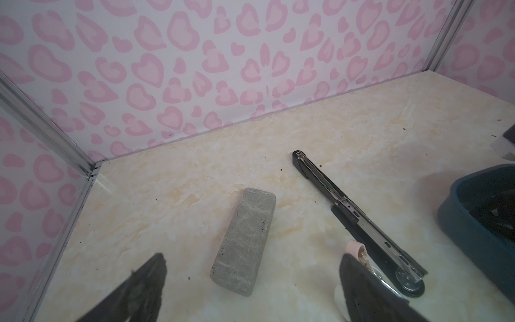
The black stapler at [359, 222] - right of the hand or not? Yes
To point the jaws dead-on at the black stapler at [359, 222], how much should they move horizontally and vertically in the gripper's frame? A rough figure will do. Right: 7 in; down: 5 in
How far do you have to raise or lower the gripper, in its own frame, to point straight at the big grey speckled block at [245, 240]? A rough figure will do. Down: 6 in
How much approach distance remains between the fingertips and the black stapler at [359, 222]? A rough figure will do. Around 6 in
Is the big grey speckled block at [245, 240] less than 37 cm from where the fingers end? Yes
